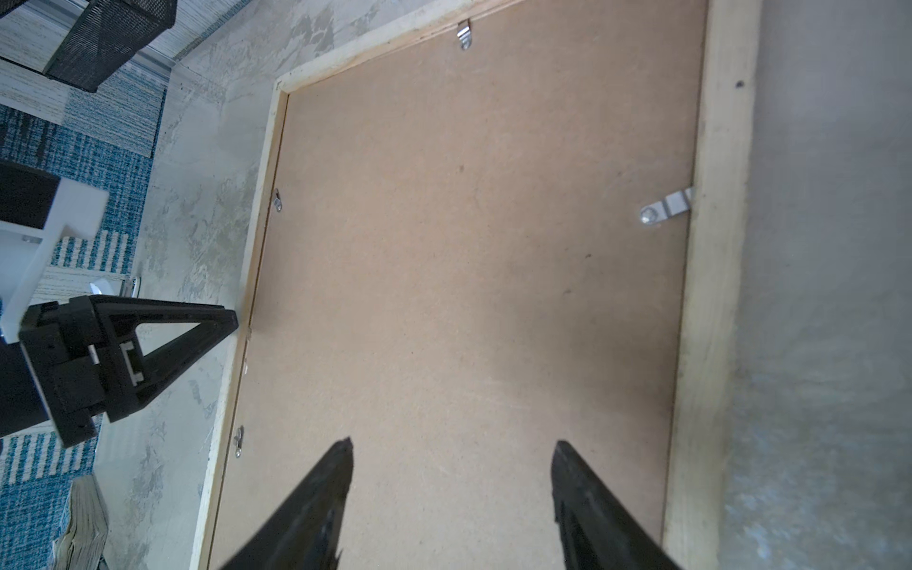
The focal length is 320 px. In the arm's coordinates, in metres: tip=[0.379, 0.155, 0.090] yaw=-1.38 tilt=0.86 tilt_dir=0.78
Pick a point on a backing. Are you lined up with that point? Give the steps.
Backing: pixel (469, 247)
Where the gripper would land if it went straight down: (531, 422)
Offset right in the image: about -0.030 m
Offset up in the image: about 0.086 m
Image right, in the arm's axes = (cos(yaw), sin(yaw)) = (cos(-1.38), sin(-1.38)) = (0.190, -0.982)
Image up, in the arm's axes = (-sin(yaw), cos(yaw)) = (0.982, 0.190)
Move = offset right * image right + offset up * image up = -0.030 * (0.190, -0.982) + 0.086 * (0.982, 0.190) = (0.079, 0.046) m
Target = tip + move = (0.379, 0.155) + (0.079, 0.046) = (0.458, 0.201) m
Length of the move = sqrt(0.079^2 + 0.046^2) = 0.091 m
Lined up (within 0.02 m)? 0.091 >= 0.02, so no
